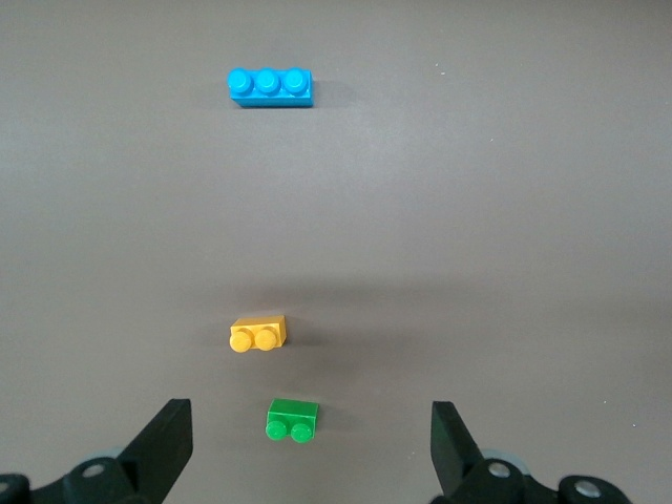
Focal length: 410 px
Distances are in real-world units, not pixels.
### Straight-line distance, point (x=434, y=326) to point (x=533, y=161)?
Best guess: 24.6 centimetres.

### Depth estimate for point (x=581, y=258), please.
52.4 centimetres from the camera.

### Looking at this photo, what's the depth of point (x=526, y=348)?
54.3 centimetres, roughly.

### What distance is there between point (x=59, y=59) and point (x=8, y=375)?
They're about 43.3 centimetres apart.

